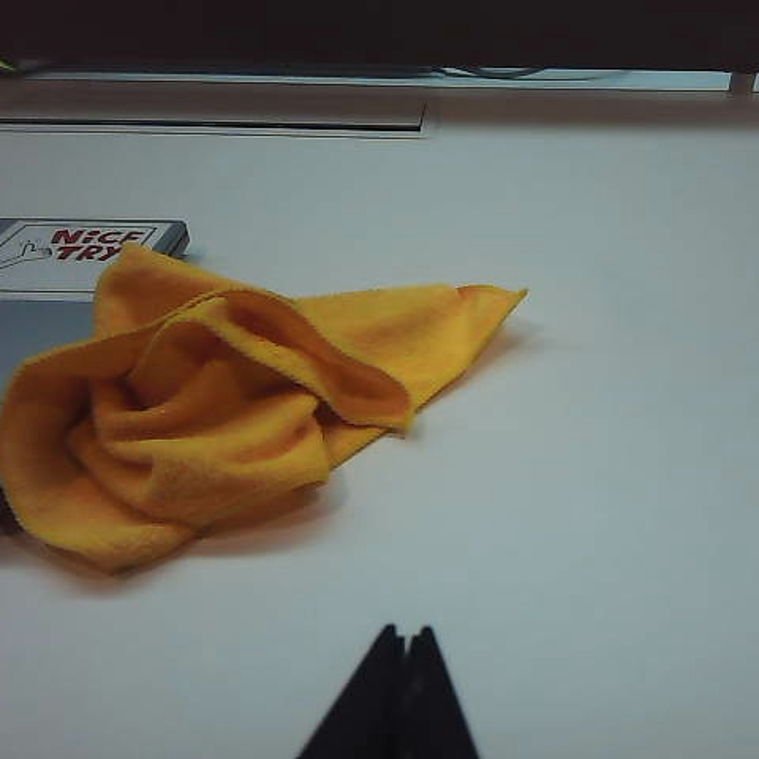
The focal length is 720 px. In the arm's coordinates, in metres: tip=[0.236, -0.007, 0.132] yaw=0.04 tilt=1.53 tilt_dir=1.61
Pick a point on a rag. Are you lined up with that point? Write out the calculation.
Rag: pixel (215, 402)
Spot straight below the gripper: below the picture
Offset right in the picture ≈ -0.095 m
Offset up in the picture ≈ 0.171 m
Picture right, in the arm's axes = (cos(yaw), sin(yaw)) = (cos(0.04), sin(0.04)) = (0.999, 0.040)
Picture up, in the arm's axes = (-sin(yaw), cos(yaw)) = (-0.040, 0.999)
Move = offset right × picture right + offset up × picture up = -0.095 × (0.999, 0.040) + 0.171 × (-0.040, 0.999) = (-0.102, 0.167) m
Goal = tip + move = (0.236, -0.007) + (-0.102, 0.167) = (0.134, 0.160) m
Length of the move = √((-0.102)² + 0.167²) = 0.196 m
Lined up (within 0.02 m)? 0.196 ≥ 0.02, so no
